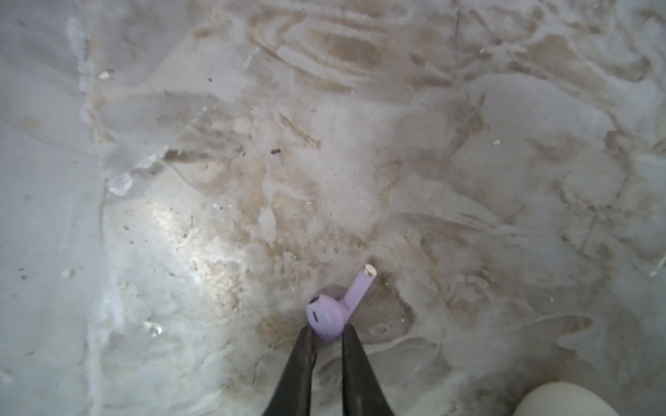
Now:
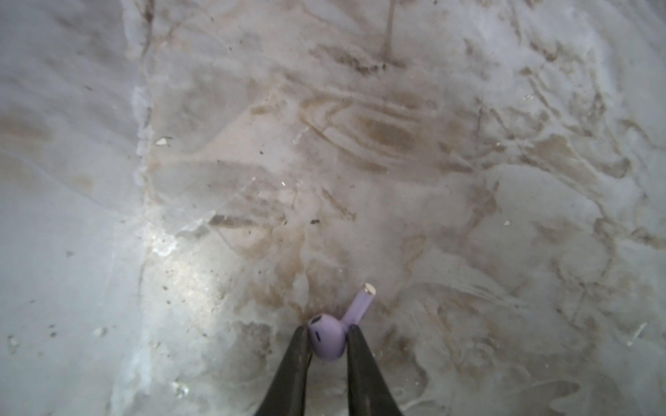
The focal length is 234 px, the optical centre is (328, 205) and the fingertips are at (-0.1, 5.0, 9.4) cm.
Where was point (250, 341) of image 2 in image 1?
[219, 279]
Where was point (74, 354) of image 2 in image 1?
[46, 296]
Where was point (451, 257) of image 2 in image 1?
[432, 183]
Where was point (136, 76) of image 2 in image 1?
[68, 5]
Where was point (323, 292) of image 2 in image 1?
[291, 226]
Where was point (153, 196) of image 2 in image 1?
[103, 134]
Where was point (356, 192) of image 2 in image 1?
[318, 117]
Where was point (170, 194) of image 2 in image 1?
[119, 131]
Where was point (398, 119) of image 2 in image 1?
[360, 30]
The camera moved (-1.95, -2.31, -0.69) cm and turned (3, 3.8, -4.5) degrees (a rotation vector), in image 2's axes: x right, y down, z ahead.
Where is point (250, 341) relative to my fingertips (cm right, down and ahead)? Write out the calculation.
Same point in image 1: (219, 279)
Lens distortion: small
Corrected for the turn = (219, 279) rotated by (-3, -3.8, 4.5) degrees = (191, 286)
Disparity in x = 191 − 250 = -59 px
Pixels from centre = 191 − 328 = -137 px
Depth = (focal length × move right − pixels from centre × move ahead) ÷ disparity = (234 × (-1.95) − (-137) × (-0.69)) ÷ (-59) = (-456.3 − 94.53) ÷ (-59) = -550.83 ÷ (-59) = 9.3 cm
Right of the camera ≈ -3.1 cm
Down from the camera ≈ 5.1 cm
From the fingertips = (right, down, depth) − fingertips = (-3.1, 5.1, 9.3) − (-0.1, 5.0, 9.4) = (-3.0, 0.1, -0.1) cm
Between the fingers? maybe
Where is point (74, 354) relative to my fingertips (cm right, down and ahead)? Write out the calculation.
Same point in image 1: (46, 296)
Lens distortion: small
Corrected for the turn = (46, 296) rotated by (-3, -3.8, 4.5) degrees = (-10, 294)
Disparity in x = -10 − 74 = -84 px
Pixels from centre = -10 − 328 = -338 px
Depth = (focal length × move right − pixels from centre × move ahead) ÷ disparity = (234 × (-1.95) − (-338) × (-0.69)) ÷ (-84) = (-456.3 − 233.22) ÷ (-84) = -689.52 ÷ (-84) = 8.2 cm
Right of the camera ≈ -8.9 cm
Down from the camera ≈ 4.9 cm
From the fingertips = (right, down, depth) − fingertips = (-8.9, 4.9, 8.2) − (-0.1, 5.0, 9.4) = (-8.8, -0.1, -1.2) cm
Between the fingers? no
